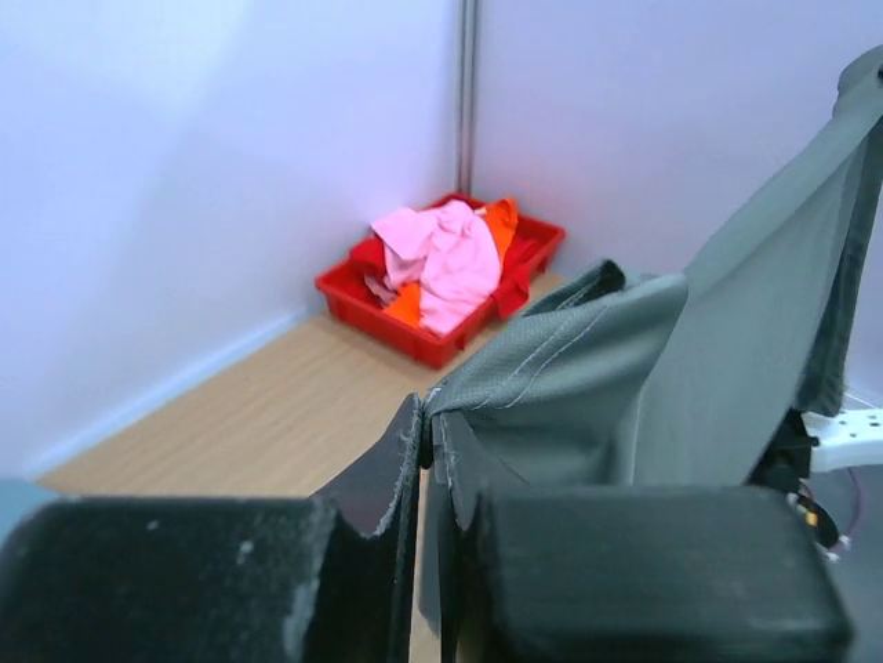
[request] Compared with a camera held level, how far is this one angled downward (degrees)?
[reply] 41 degrees
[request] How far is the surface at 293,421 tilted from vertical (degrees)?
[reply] 90 degrees
